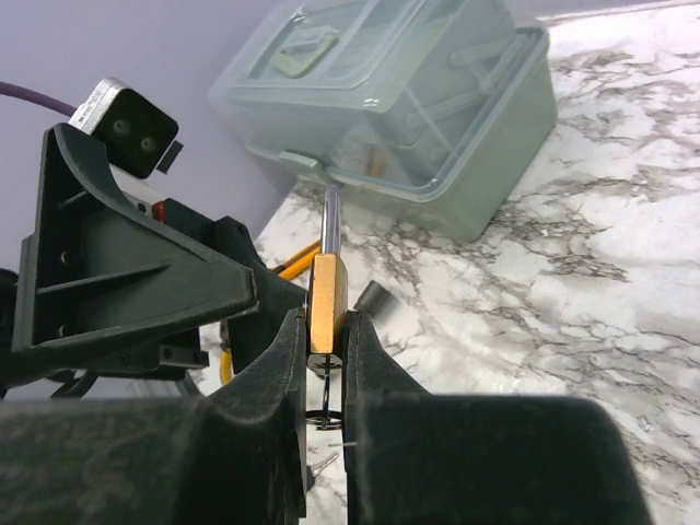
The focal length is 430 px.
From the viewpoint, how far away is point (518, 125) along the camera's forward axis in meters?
0.429

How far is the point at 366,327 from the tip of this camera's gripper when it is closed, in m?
0.027

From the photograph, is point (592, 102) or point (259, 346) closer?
point (259, 346)

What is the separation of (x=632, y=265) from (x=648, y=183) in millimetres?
87

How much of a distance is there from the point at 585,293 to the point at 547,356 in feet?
0.214

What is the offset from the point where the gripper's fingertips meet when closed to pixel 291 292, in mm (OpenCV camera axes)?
(-28, -5, 84)

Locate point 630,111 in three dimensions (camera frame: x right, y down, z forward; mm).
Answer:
(288, -161, 440)

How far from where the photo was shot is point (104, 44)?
590 mm

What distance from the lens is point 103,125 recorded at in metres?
0.225

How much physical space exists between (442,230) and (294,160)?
19.7cm

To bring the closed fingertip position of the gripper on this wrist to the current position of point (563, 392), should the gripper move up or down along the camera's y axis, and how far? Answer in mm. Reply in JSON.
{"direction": "down", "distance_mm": 84}

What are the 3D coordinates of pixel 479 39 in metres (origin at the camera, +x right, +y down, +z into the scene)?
(0.113, -0.202, 0.380)

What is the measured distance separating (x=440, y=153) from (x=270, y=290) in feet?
0.733

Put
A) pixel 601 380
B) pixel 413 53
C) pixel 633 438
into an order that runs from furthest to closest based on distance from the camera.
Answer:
pixel 413 53 > pixel 601 380 > pixel 633 438

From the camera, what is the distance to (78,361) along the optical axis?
0.506 ft

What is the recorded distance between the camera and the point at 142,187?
24.7cm

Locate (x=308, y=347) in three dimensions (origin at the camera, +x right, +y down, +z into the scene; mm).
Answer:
(-12, 22, 116)

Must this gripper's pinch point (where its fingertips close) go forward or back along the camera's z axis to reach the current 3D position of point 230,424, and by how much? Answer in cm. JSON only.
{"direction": "back", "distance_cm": 10.8}

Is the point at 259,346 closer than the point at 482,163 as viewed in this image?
Yes

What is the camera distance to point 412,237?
0.535 meters

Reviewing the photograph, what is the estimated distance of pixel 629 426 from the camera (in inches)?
12.24

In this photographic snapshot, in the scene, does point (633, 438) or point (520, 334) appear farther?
point (520, 334)

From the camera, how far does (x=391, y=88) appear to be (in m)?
0.350

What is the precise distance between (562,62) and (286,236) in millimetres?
462

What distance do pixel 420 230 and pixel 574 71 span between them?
0.265m

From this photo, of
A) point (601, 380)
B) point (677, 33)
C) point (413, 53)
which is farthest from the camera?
point (677, 33)

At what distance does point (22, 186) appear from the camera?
58.7 cm
